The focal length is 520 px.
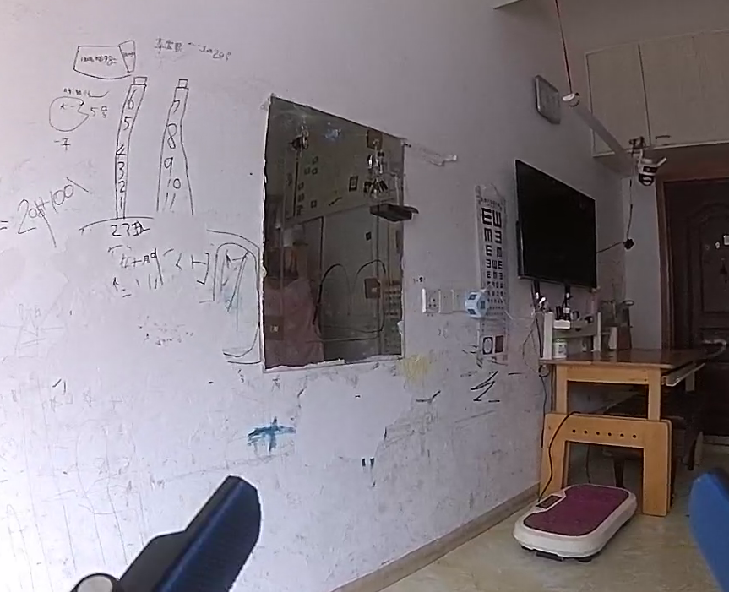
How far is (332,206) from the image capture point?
155.5cm

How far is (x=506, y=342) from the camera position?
7.207ft

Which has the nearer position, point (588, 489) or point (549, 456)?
point (588, 489)

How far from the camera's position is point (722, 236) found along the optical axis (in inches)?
113.60

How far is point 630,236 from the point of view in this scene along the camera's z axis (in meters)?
3.172

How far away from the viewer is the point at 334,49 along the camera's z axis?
1.573m

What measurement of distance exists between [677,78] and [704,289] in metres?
1.452

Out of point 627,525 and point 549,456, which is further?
point 549,456

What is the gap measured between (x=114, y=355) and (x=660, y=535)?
6.799ft

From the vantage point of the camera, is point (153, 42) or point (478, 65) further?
point (478, 65)

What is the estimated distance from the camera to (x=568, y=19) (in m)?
2.813

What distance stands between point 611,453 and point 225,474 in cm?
182.5

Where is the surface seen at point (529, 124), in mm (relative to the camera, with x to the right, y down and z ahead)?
(800, -882, 2438)

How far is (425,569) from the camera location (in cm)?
171.6

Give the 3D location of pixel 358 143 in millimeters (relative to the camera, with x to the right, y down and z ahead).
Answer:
(-31, -491, 1633)

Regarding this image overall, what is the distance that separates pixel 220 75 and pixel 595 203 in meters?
2.448

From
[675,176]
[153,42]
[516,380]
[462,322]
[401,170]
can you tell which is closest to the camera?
[153,42]

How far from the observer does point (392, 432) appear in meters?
1.684

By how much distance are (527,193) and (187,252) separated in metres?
1.642

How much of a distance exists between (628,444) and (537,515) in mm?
575

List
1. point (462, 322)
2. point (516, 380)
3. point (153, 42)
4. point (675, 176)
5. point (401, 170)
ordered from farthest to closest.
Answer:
point (675, 176) → point (516, 380) → point (462, 322) → point (401, 170) → point (153, 42)

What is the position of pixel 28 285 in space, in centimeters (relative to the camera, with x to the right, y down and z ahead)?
(-73.1, -3.5, 94.6)

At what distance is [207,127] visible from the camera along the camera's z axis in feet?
4.147
